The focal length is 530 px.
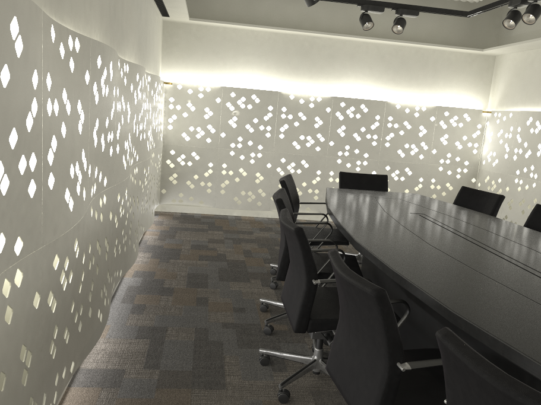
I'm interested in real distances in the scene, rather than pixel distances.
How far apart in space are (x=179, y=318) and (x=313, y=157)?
10.5ft

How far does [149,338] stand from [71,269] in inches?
38.4

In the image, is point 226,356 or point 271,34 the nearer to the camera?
point 226,356

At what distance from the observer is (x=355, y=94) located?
5.87 m

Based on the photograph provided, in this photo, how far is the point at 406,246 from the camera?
235 cm

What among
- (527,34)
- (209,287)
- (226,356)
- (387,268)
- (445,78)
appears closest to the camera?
(387,268)

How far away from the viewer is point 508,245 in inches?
100

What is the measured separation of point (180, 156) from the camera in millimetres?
5620

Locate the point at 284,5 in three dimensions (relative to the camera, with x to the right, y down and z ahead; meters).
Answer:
(0.15, -2.09, 5.62)

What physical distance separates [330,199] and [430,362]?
2100 millimetres

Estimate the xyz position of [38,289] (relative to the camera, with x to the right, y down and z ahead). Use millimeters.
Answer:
(-667, 250, 1514)

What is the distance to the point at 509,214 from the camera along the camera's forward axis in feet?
17.6

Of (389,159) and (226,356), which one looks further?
(389,159)

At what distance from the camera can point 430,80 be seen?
595 cm

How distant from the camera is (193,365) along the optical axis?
245cm

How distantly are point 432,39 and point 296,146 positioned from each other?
194cm

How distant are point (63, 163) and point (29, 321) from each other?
501 mm

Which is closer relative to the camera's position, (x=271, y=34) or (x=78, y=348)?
(x=78, y=348)

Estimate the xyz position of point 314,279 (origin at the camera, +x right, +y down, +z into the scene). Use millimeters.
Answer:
(178, 312, 2122)

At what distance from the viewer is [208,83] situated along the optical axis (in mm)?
5667

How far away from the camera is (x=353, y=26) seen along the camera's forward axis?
226 inches

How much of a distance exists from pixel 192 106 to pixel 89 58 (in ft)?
11.8

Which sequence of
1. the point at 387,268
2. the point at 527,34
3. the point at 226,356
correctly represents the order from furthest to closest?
the point at 527,34 > the point at 226,356 > the point at 387,268
